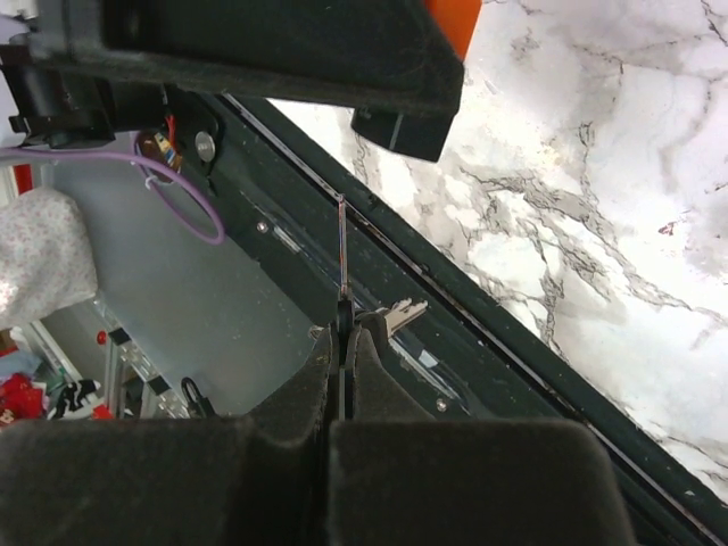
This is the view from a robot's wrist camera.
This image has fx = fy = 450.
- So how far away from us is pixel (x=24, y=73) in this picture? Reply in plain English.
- The distance between the lens and pixel (x=24, y=73) is 0.343 m.
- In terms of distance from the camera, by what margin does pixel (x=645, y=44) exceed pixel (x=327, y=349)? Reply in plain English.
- How much farther pixel (x=645, y=44) is than pixel (x=327, y=349) from the camera: 0.103 m.
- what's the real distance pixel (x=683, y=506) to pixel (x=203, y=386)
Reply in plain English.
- Pixel (x=203, y=386) lies at a distance from pixel (x=683, y=506) of about 0.583 m.
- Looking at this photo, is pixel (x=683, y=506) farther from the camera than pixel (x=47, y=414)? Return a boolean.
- false
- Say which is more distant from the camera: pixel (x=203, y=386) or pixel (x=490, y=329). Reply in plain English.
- Between pixel (x=203, y=386) and pixel (x=490, y=329), the more distant from the lens is pixel (x=203, y=386).
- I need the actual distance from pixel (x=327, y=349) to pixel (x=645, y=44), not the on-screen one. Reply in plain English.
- The direct distance between pixel (x=327, y=349) and pixel (x=645, y=44) works out to 0.227 m.
